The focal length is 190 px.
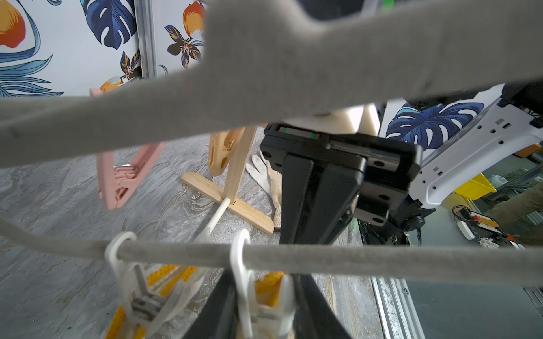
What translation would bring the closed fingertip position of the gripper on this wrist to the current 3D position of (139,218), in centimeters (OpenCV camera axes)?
(-22.5, 4.5, 23.9)

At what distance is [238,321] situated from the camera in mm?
83

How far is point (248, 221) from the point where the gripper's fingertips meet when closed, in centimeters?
31.5

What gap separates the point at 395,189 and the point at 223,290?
0.121 meters

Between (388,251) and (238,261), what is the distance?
0.060 m

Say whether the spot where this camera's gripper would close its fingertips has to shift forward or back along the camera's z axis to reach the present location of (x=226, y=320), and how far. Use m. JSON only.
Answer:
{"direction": "back", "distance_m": 0.033}

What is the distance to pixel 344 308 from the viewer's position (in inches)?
13.85

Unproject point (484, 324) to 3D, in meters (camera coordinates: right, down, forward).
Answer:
(0.477, 0.340, 0.418)

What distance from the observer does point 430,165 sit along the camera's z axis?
0.403 meters

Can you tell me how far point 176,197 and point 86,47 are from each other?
15.63 inches

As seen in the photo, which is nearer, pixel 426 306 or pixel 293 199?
pixel 293 199

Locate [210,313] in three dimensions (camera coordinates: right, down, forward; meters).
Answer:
(-0.018, 0.046, 0.061)

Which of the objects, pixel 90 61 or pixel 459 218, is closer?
pixel 90 61

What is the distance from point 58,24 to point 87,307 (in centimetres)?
48.0

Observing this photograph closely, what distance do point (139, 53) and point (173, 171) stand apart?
44.6 cm

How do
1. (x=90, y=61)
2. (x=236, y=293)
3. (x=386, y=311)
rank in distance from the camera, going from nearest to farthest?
(x=236, y=293), (x=386, y=311), (x=90, y=61)

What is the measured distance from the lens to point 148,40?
0.586m

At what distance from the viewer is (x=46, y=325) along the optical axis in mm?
226

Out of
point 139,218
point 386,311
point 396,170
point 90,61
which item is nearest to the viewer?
point 396,170

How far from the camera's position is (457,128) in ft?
2.100

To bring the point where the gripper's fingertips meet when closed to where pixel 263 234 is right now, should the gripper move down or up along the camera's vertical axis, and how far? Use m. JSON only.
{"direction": "down", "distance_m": 0.093}

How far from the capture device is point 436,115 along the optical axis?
61.8 centimetres

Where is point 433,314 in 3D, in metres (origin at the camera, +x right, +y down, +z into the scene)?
(0.348, 0.303, 0.397)

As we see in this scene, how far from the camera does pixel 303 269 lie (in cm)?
7.6

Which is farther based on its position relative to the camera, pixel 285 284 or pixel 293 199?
pixel 293 199

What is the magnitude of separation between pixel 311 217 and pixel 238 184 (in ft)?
0.804

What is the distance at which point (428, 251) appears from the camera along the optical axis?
7.3 cm
